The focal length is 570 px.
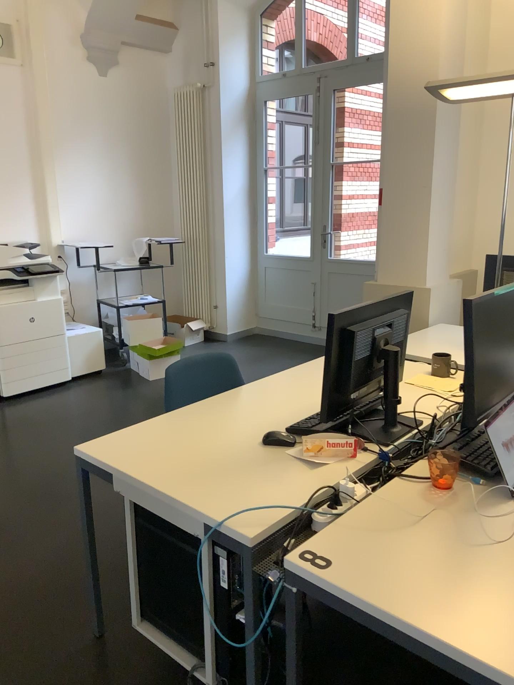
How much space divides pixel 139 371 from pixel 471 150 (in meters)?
3.18

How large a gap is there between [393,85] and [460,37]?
0.44 metres

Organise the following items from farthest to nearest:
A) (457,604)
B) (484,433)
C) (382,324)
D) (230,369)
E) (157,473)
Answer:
(230,369) → (382,324) → (157,473) → (484,433) → (457,604)

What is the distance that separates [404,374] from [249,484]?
1.19m

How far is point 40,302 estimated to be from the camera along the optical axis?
453 centimetres

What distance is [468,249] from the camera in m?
4.28

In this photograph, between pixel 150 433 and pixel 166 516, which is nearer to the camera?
pixel 166 516

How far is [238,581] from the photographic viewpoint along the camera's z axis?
4.97 feet

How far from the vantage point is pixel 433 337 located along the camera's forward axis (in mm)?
3129

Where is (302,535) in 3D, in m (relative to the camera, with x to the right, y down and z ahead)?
(0.12, 0.52, 1.48)

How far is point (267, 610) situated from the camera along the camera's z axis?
53.1 inches

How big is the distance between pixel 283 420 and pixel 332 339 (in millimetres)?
444

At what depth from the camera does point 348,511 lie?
1476 millimetres

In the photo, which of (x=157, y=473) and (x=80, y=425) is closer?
(x=157, y=473)

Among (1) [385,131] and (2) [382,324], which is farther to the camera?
(1) [385,131]

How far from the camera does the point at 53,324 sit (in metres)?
4.63

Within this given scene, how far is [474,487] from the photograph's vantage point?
1.50m

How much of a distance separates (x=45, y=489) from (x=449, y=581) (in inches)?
95.1

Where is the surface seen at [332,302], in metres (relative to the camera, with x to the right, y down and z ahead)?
(0.67, -0.29, 4.99)

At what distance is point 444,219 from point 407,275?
1.34 feet

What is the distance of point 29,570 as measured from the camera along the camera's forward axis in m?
2.39

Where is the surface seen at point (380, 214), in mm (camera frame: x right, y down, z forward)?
(812, -790, 3727)

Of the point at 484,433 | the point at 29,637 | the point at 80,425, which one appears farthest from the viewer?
the point at 80,425
